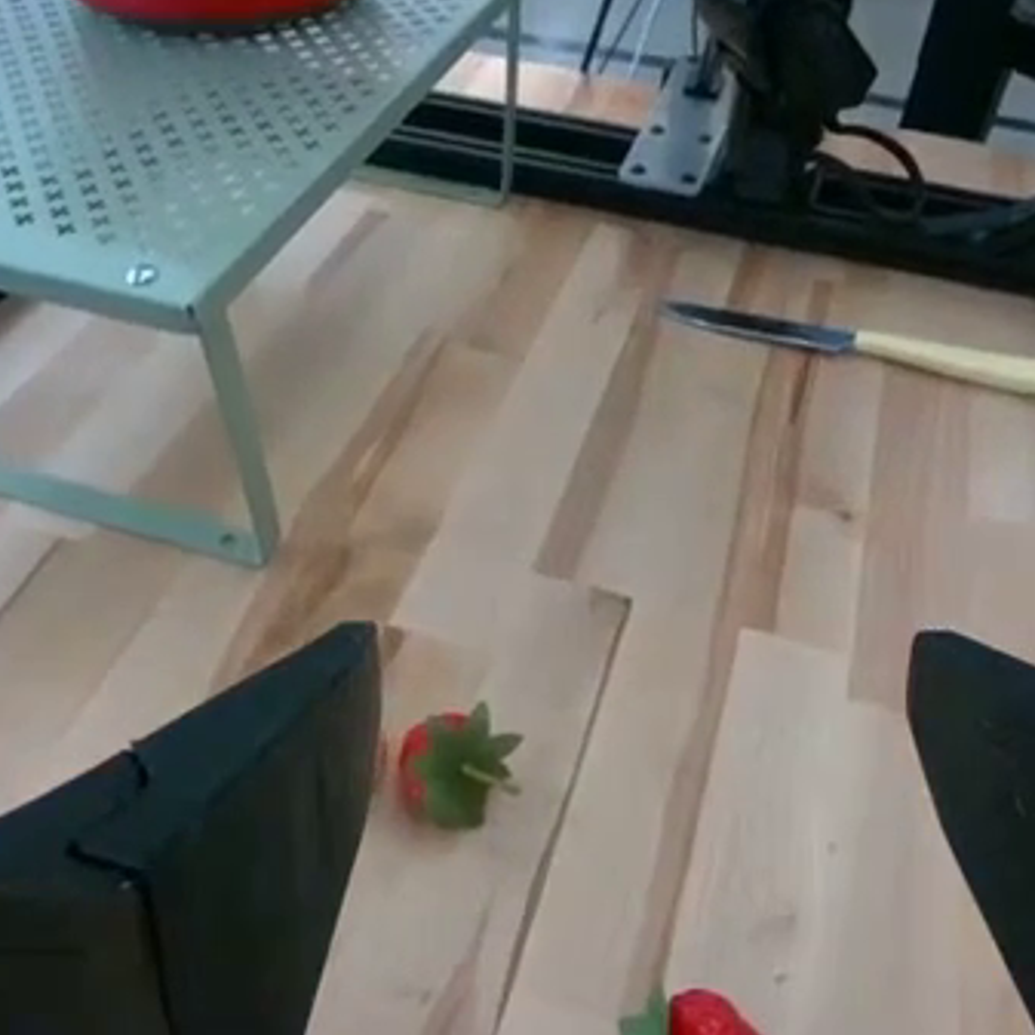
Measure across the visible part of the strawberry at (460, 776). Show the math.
Actual size ≈ 3.7 cm
Opposite edges: (460, 714), (460, 827)
Size in pixels = 827 - 714 = 113 px
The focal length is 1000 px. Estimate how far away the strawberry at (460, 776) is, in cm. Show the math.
Depth = focal length × actual size / size in pixels = 1000 × 3.7 / 113 = 32.7 cm
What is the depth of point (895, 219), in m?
0.56
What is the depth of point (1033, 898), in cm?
8.4
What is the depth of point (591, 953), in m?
0.30
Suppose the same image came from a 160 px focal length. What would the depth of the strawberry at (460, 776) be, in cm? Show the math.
Depth = focal length × actual size / size in pixels = 160 × 3.7 / 113 = 5.2 cm
